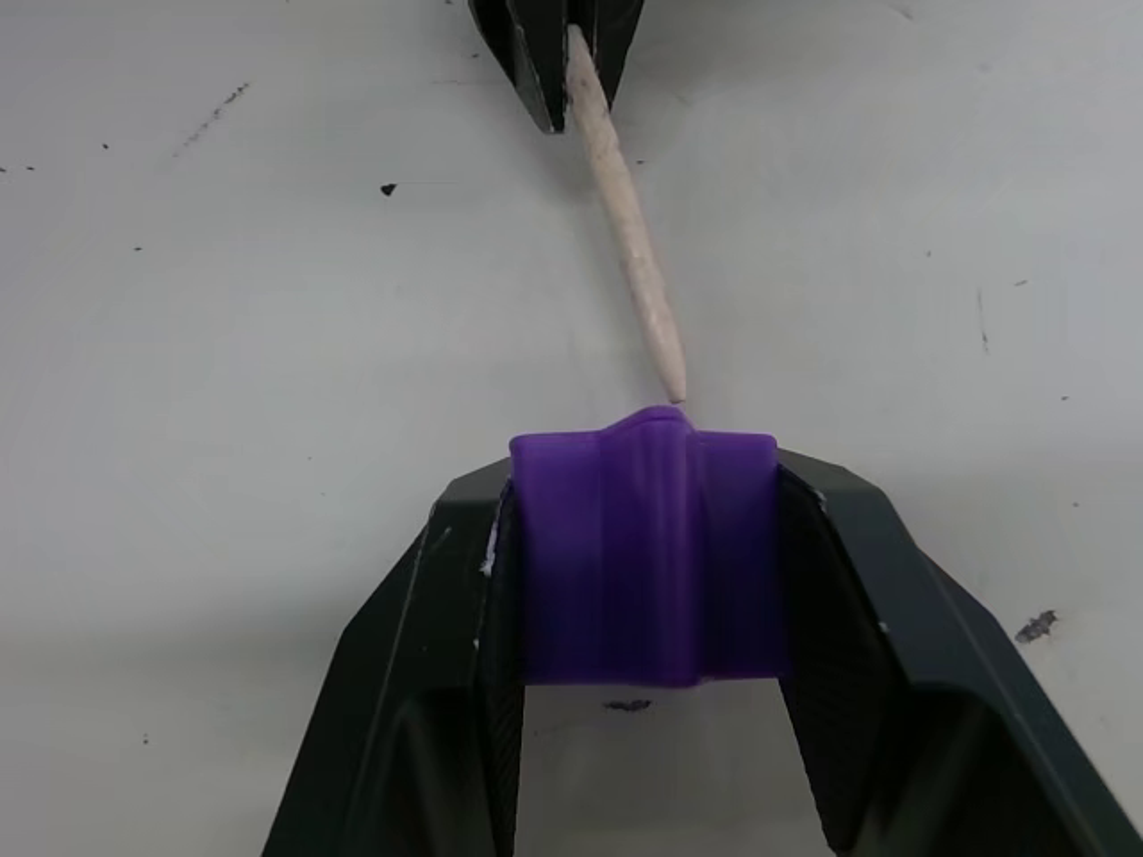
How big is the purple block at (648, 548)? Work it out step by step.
Physical size: about 3.0 cm
Edges: (642, 412), (654, 684)
Size in the image = sqrt((654 - 642)^2 + (684 - 412)^2) = 272 px
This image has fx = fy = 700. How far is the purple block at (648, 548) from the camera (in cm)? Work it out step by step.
Distance = focal length * physical size / size in the image = 700 * 3.0 / 272 = 7.7 cm
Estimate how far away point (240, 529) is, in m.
0.098
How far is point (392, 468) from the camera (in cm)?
10.2
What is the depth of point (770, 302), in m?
0.112
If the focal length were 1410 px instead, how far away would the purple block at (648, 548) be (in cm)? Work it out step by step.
Distance = focal length * physical size / size in the image = 1410 * 3.0 / 272 = 15.6 cm
